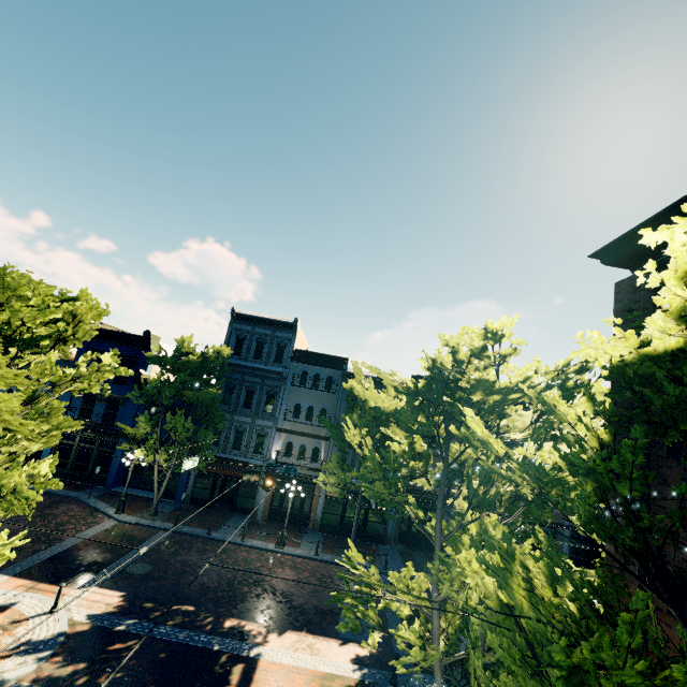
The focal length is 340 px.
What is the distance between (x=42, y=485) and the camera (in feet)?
23.7

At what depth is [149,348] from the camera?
25766 millimetres

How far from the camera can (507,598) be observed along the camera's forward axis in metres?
3.64

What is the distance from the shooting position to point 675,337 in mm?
3205

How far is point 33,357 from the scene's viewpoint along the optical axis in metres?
7.62

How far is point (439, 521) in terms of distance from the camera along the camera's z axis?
8.29 metres

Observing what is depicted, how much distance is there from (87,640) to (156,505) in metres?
10.8

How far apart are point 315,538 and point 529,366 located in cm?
1936

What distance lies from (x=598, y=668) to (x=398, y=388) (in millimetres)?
6348

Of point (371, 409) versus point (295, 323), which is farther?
point (295, 323)

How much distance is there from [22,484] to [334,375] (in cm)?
1984

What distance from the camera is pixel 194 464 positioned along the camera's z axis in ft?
53.5

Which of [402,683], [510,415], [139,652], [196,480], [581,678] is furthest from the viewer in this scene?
[196,480]

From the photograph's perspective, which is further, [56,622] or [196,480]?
[196,480]

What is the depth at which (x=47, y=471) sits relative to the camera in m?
7.35

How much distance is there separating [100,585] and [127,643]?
3803 millimetres

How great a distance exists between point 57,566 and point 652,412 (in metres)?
20.4

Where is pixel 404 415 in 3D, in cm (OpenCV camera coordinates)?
(158, 189, 895)

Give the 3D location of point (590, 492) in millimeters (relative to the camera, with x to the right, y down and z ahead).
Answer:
(2991, 1797, 4152)

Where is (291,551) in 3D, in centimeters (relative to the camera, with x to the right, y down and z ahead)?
(-297, 1186, 1961)

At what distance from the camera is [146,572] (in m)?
15.0

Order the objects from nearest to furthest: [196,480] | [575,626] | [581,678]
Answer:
[581,678] → [575,626] → [196,480]
